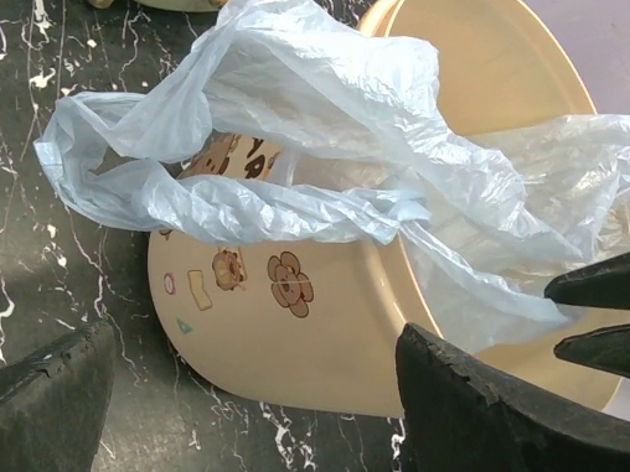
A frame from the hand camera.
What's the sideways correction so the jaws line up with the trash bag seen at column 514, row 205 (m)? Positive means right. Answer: 0.096
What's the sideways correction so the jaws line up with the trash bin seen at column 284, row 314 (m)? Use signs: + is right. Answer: 0.013
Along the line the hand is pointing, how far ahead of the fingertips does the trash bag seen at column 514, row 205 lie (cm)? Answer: 6.3
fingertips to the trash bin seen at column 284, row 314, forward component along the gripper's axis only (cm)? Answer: 6.8
